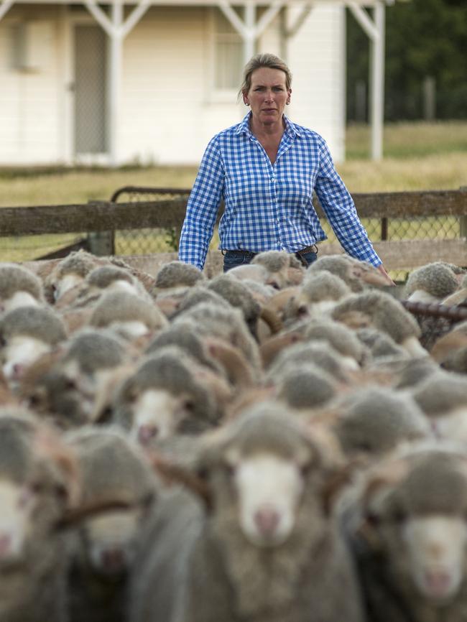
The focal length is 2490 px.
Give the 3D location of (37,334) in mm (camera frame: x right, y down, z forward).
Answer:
(-782, 93, 9891)

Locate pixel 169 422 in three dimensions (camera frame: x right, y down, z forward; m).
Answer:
(-0.21, 0.36, 8.02)

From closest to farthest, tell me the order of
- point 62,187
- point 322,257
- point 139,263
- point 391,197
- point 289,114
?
point 322,257, point 139,263, point 391,197, point 62,187, point 289,114

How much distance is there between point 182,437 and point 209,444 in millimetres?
1466

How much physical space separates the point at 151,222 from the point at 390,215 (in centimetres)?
253

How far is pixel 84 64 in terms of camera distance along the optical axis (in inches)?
2060

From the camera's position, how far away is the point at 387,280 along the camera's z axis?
1378cm

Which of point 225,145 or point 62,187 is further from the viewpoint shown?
point 62,187

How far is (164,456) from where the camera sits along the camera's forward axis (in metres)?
7.55

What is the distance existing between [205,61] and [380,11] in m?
3.96

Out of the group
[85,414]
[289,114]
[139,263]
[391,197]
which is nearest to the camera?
[85,414]

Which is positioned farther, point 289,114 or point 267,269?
point 289,114

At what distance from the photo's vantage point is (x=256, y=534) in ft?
19.4

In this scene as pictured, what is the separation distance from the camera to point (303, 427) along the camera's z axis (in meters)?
6.43

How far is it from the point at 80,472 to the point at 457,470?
1190 millimetres

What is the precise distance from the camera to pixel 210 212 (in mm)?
15500

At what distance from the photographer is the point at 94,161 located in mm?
50812

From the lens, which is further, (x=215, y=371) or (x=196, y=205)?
(x=196, y=205)

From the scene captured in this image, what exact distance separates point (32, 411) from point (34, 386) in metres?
0.21

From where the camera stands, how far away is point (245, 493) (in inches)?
236

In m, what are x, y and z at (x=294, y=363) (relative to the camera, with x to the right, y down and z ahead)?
(0.21, 0.18, 8.68)

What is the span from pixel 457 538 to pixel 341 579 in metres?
0.34

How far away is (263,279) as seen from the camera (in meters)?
13.7
